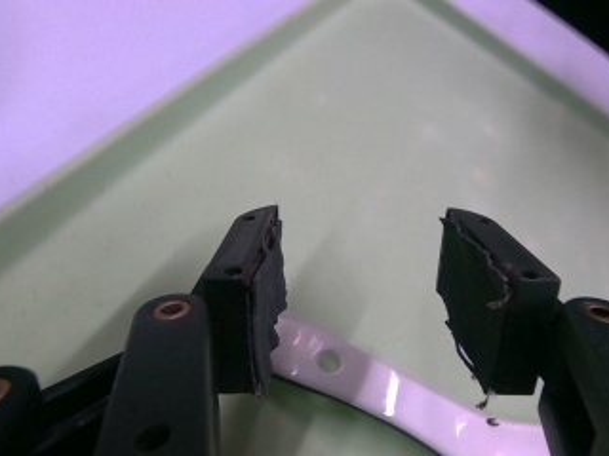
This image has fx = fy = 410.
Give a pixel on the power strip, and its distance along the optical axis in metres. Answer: I can't answer that: there isn't a power strip in the photo.
Where in the image can you see the white handle? Answer: <368, 375>
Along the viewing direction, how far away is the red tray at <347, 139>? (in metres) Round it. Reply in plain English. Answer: I can't tell, because I don't see any red tray.
Could you estimate how far pixel <176, 375> is from the camera? (in metres) Round it. Reply in plain English. Answer: As far as I can tell, pixel <176, 375> is 0.06 m from the camera.
Depth of pixel <14, 109> from the viewer? (in metres) Round it. Reply in plain English. Answer: The camera is separated from pixel <14, 109> by 0.13 m.
